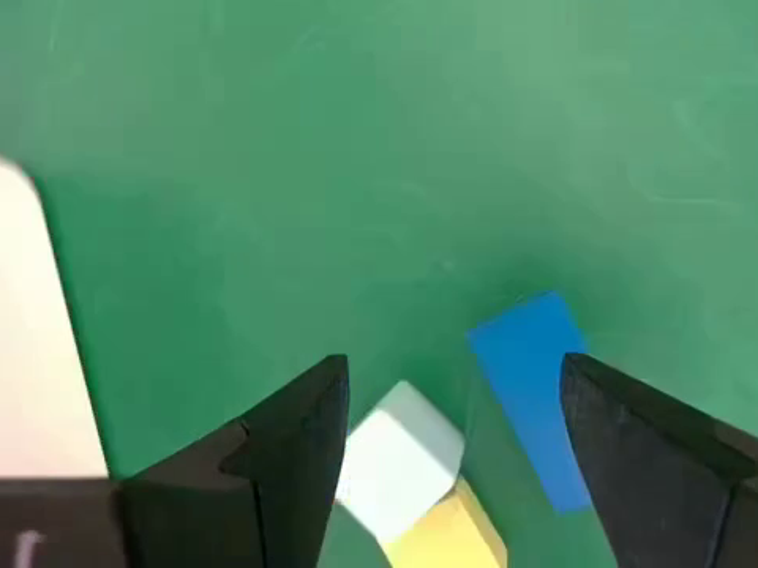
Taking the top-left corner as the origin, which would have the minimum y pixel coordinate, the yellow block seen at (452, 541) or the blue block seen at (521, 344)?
the blue block
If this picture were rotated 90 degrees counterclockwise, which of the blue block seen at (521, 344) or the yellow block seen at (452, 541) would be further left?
the blue block
